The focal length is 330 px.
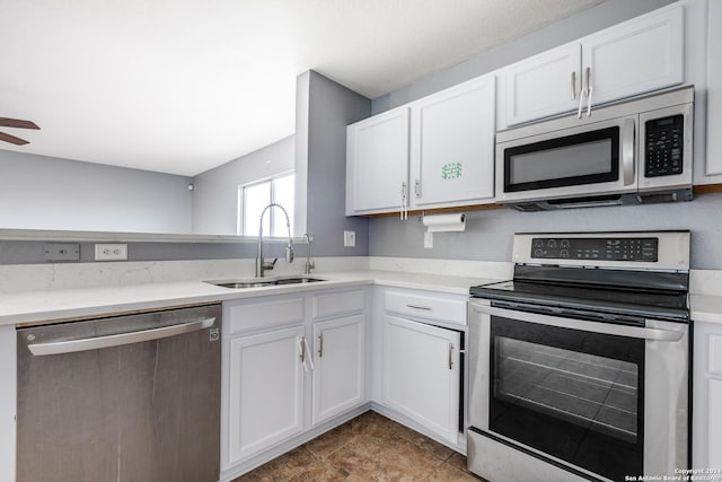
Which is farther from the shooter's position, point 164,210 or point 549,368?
point 164,210

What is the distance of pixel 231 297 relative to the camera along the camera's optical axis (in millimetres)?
1455

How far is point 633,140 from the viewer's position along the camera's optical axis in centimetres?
137

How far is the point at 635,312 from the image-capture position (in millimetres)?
1161

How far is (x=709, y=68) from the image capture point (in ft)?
4.16

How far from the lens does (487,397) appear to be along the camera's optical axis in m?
1.52

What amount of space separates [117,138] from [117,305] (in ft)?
14.1

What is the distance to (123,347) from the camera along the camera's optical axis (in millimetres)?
1195

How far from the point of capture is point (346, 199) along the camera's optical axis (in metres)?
2.65

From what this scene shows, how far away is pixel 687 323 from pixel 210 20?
106 inches

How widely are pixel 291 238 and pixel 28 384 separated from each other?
4.60 ft

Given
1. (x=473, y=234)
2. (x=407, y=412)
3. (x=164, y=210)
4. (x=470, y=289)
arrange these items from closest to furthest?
(x=470, y=289) < (x=407, y=412) < (x=473, y=234) < (x=164, y=210)

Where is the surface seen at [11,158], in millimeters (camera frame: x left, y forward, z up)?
(5273, 5000, 1244)

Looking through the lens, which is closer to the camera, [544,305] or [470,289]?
[544,305]

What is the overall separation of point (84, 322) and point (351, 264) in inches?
71.5

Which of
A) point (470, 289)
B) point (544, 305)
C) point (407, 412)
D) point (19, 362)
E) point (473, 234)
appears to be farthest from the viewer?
point (473, 234)

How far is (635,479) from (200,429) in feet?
5.39

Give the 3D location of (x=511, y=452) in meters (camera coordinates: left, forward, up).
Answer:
(-0.65, 1.44, -0.92)

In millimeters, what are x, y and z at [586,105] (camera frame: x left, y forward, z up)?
(-1038, 1527, 625)

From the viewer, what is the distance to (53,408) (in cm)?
107

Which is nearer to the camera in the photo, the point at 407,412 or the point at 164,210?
the point at 407,412

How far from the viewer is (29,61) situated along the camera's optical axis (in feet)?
8.11

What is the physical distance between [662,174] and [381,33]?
5.40ft
